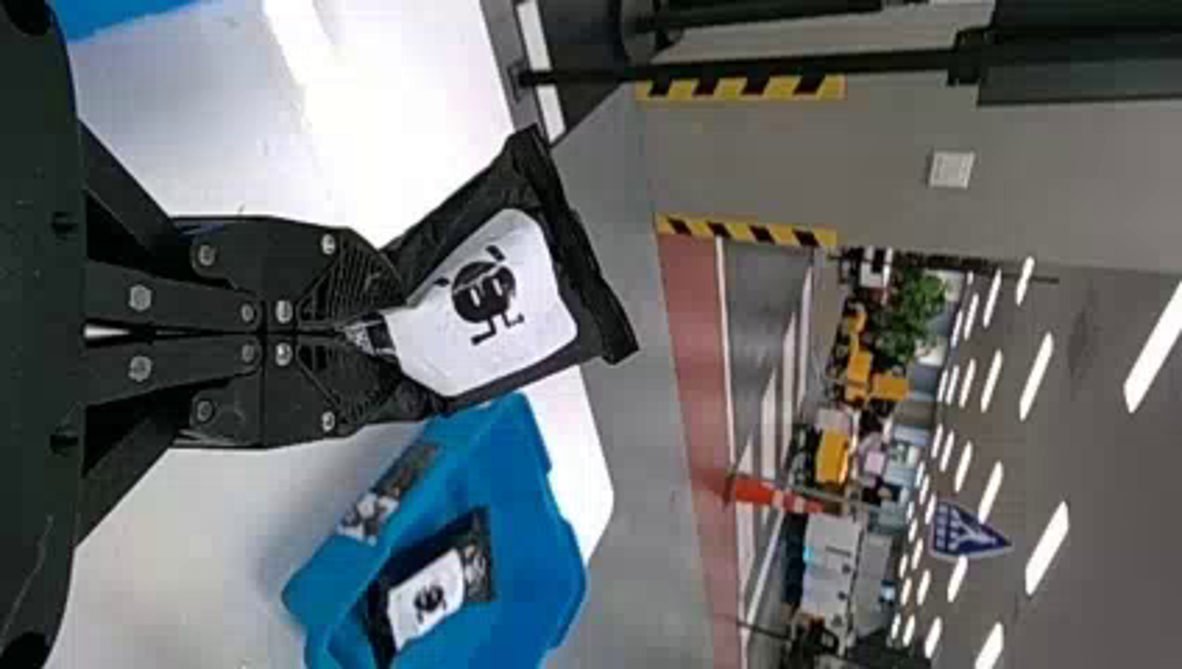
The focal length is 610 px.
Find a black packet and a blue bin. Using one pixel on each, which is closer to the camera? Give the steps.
Black packet: at (436, 578), depth ~ 47.2 cm
Blue bin: at (489, 469), depth ~ 56.1 cm
Comparison: 47.2 < 56.1
Closer: black packet
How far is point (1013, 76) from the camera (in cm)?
129.8
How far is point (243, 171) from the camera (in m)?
0.34
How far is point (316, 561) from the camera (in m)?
0.41
